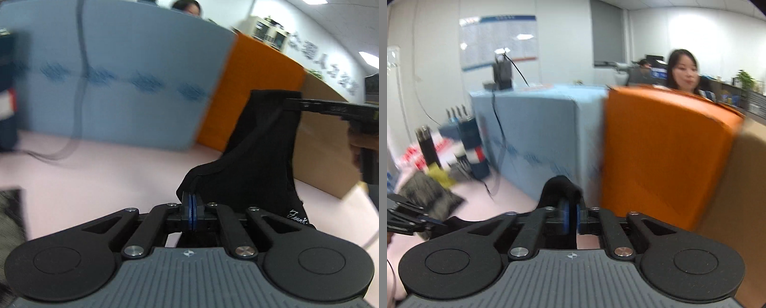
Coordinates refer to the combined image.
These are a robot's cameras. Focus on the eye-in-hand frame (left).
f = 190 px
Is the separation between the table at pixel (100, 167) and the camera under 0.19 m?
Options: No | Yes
No
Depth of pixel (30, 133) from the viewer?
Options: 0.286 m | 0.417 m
0.286 m
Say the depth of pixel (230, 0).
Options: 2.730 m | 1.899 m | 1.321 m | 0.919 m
2.730 m
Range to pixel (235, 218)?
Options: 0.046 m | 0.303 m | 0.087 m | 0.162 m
0.087 m
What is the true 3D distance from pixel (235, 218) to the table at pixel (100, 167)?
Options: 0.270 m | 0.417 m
0.270 m
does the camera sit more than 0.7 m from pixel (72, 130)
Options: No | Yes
No
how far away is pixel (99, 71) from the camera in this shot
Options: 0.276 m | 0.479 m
0.276 m
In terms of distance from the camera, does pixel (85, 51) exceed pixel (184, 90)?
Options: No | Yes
No
